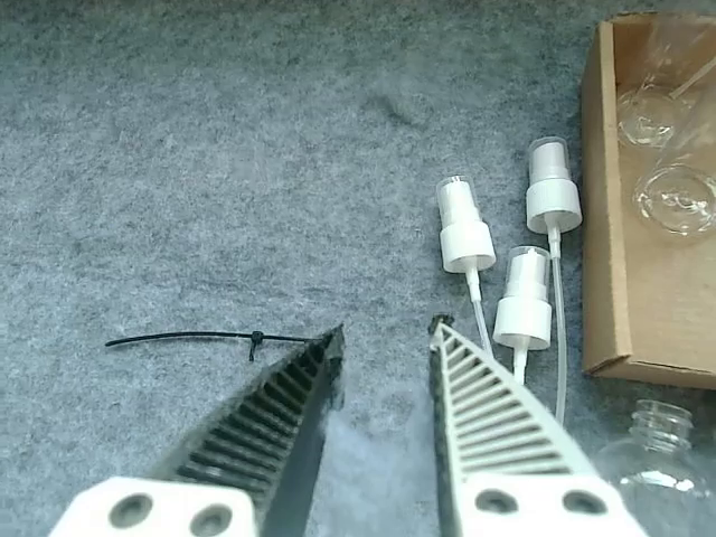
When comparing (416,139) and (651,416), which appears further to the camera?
(416,139)

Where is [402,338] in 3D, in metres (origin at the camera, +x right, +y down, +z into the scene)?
(0.020, 0.032, 0.228)

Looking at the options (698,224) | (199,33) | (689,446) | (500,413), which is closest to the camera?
(500,413)

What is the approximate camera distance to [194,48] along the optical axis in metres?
0.302

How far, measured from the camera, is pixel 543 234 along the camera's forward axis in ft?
0.774

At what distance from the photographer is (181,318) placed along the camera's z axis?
246mm

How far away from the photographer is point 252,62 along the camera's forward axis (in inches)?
11.53

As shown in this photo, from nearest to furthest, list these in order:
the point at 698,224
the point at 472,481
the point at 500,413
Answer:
the point at 472,481
the point at 500,413
the point at 698,224

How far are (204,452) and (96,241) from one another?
21.4 centimetres

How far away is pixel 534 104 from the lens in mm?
259

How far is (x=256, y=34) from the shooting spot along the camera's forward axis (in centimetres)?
29.9

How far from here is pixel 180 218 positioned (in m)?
0.264

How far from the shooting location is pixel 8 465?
0.233 meters

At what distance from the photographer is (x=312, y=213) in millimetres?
255

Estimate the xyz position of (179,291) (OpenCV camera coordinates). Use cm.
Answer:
(-8.8, 1.2, 25.1)

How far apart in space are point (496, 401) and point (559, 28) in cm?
24.3

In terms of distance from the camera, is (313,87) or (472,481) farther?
(313,87)

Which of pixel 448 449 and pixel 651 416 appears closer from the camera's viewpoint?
pixel 448 449

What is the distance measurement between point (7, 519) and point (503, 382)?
24.0cm

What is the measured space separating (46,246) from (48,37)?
148 millimetres

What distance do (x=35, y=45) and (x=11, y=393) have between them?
0.219 metres

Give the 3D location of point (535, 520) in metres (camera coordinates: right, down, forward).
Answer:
(0.025, 0.035, 0.071)

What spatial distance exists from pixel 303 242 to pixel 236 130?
0.260 ft
